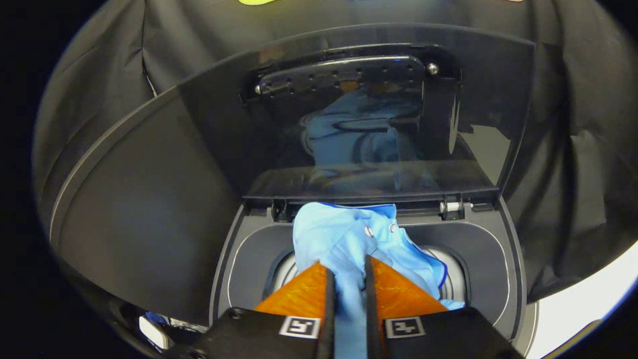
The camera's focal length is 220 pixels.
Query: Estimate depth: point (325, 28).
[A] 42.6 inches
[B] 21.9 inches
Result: B
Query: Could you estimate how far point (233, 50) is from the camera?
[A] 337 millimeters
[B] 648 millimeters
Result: B
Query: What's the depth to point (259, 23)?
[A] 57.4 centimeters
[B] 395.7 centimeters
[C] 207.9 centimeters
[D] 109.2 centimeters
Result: A
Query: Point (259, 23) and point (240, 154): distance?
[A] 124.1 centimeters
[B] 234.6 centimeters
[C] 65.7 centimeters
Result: C
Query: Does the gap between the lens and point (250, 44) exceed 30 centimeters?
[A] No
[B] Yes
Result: B
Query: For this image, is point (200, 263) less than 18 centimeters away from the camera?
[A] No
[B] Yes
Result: A
